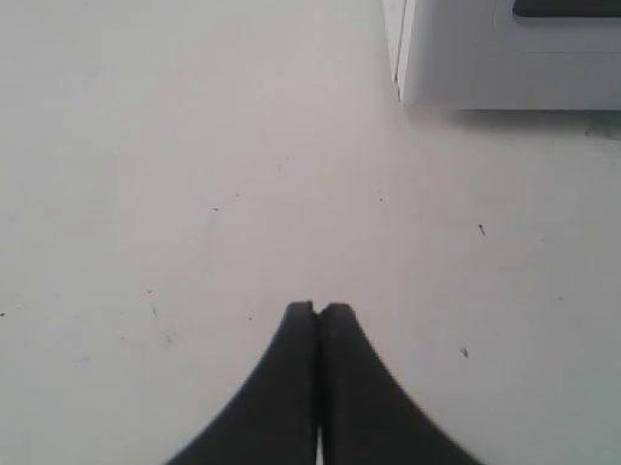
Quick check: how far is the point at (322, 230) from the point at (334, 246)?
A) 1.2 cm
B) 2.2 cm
A)
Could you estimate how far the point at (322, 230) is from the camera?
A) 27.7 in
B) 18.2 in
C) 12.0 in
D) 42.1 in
C)
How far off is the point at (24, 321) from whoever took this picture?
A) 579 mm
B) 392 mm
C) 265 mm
C)
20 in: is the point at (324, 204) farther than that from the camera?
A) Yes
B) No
B)
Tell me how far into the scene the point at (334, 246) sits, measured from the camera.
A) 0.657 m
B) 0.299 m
B)
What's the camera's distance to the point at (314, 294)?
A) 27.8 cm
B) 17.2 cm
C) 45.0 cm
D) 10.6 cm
A)
